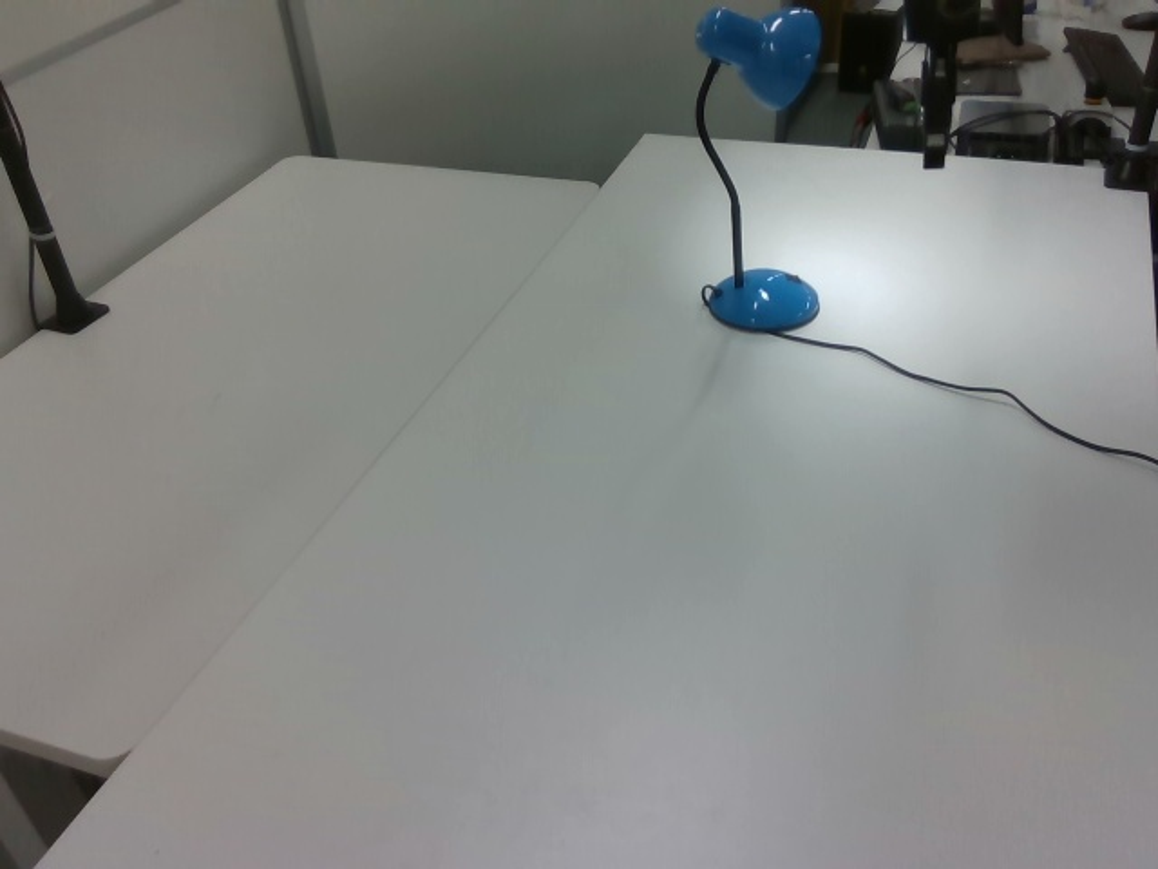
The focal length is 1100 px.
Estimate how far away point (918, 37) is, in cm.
110.4
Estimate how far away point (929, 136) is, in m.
1.141
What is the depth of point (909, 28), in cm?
111.1
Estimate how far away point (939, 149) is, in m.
1.137
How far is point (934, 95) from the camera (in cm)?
109.4
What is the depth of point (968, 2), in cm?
108.3
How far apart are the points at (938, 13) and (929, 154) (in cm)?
13.7
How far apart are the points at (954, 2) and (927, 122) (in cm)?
11.3
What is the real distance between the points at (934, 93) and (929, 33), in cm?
5.9
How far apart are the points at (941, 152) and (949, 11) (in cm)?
13.7
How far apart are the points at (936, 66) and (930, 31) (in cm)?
3.4
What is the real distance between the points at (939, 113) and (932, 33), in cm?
10.7
